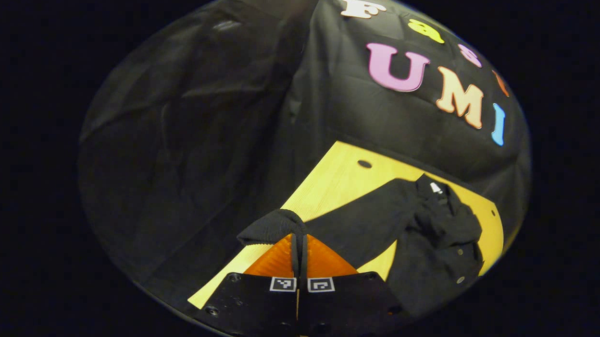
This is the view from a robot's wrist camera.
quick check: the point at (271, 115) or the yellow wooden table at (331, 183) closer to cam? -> The yellow wooden table at (331, 183) is closer.
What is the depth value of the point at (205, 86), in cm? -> Looks like 24.1 centimetres.
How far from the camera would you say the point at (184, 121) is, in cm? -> 23.0 centimetres.
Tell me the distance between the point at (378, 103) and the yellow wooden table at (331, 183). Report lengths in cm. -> Approximately 55.2 centimetres.
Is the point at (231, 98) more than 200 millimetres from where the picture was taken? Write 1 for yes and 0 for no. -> 1
